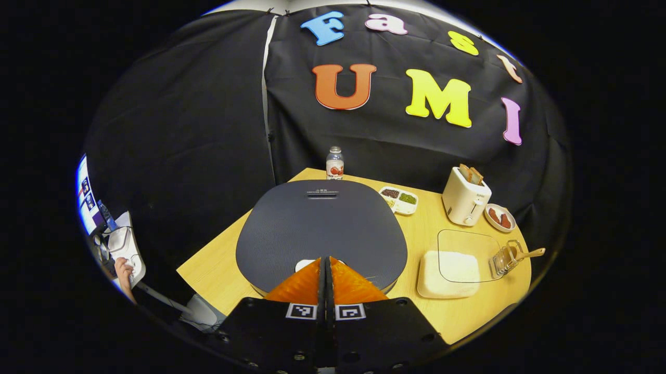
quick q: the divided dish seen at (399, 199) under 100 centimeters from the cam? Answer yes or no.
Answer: yes
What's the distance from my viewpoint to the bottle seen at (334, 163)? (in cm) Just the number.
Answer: 57.4
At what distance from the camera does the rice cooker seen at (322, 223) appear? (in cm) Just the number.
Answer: 21.5
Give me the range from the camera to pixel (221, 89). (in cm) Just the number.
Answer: 50.9
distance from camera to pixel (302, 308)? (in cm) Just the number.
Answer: 6.2
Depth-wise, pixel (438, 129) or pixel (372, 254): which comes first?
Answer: pixel (372, 254)
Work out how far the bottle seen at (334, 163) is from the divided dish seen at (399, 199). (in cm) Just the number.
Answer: 28.7
